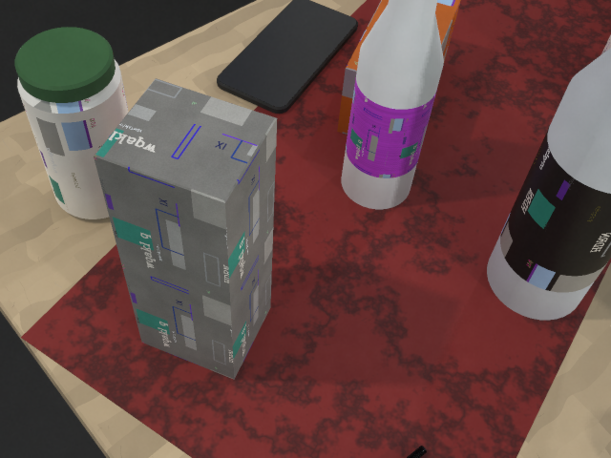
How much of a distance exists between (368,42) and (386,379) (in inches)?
9.32

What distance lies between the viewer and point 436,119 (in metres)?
0.680

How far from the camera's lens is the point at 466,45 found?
74.6 centimetres

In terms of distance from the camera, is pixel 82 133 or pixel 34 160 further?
pixel 34 160

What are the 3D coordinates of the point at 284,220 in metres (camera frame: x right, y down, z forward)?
(-0.017, -0.007, 0.599)

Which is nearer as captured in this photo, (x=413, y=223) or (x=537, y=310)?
(x=537, y=310)

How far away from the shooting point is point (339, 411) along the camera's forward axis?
0.504 meters

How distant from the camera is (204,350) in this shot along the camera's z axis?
495 millimetres

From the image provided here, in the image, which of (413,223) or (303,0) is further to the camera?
(303,0)

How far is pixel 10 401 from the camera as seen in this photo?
4.788 feet

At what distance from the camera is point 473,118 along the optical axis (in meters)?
0.683

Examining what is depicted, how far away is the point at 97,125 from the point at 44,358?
0.168m

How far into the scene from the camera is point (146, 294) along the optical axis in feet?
1.520

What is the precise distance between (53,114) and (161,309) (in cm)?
15.1

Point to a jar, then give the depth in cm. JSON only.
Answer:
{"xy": [72, 111], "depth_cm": 49.0}

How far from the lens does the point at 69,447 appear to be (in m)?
1.410

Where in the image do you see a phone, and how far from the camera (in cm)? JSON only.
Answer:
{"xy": [287, 55], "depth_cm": 70.9}

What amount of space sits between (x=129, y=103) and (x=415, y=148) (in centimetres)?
27.3

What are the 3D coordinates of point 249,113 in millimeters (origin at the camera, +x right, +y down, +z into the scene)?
(-30, -62, 391)
